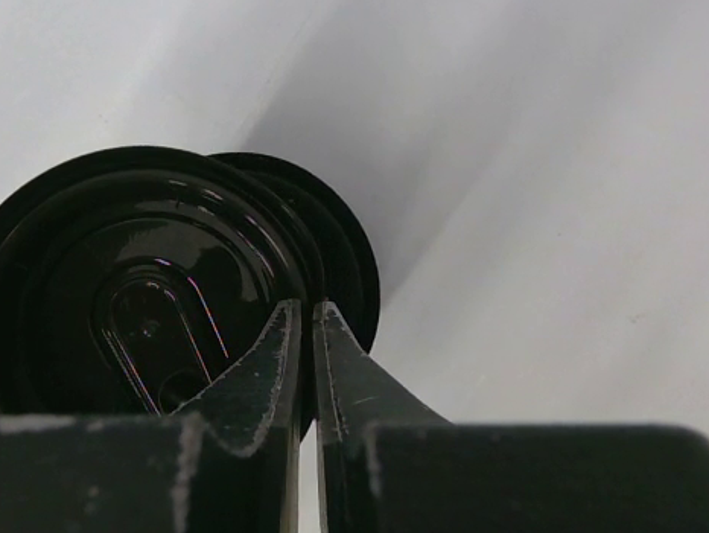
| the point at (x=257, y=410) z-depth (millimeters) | 81 |
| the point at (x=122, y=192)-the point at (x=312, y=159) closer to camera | point at (x=122, y=192) |
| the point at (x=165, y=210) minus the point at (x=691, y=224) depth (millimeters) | -90 |
